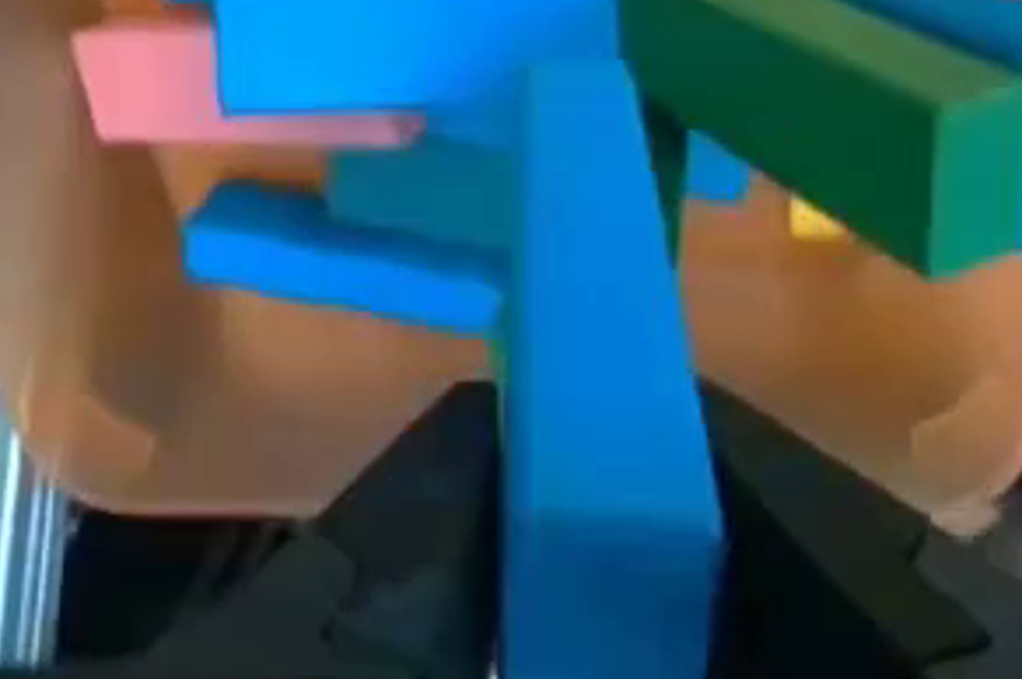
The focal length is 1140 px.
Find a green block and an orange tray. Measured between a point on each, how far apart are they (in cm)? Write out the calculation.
Green block: pixel (876, 117), depth ≈ 13.7 cm
Orange tray: pixel (208, 400), depth ≈ 25.3 cm
Offset across the image ≈ 11.9 cm
Depth offset = 25.3 - 13.7 = 11.6 cm
Straight-line distance = sqrt(offset across the image^2 + depth offset^2) = sqrt(11.9^2 + 11.6^2) = 16.6 cm
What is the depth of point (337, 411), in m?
0.25
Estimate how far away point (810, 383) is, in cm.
23.2
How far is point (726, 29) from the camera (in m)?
0.16
